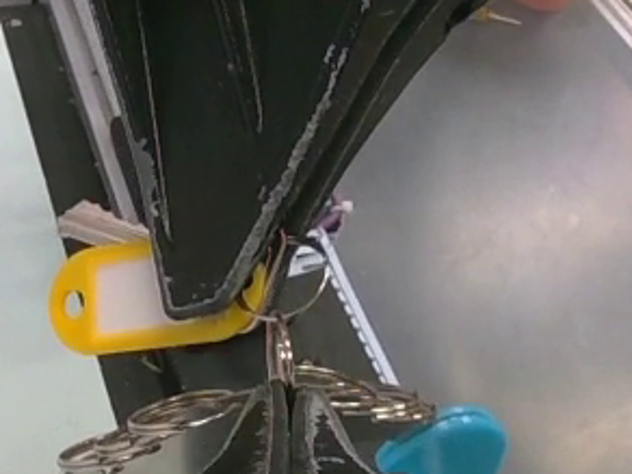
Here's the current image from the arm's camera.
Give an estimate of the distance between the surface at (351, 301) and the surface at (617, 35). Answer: Approximately 44.5 centimeters.
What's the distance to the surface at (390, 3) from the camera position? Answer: It's 14.7 centimeters away.
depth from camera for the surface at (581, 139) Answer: Roughly 71.0 centimeters.
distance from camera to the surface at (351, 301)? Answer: The camera is 55.0 centimeters from the surface at (351, 301).
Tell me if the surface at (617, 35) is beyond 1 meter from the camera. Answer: No
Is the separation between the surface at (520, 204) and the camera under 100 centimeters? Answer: Yes
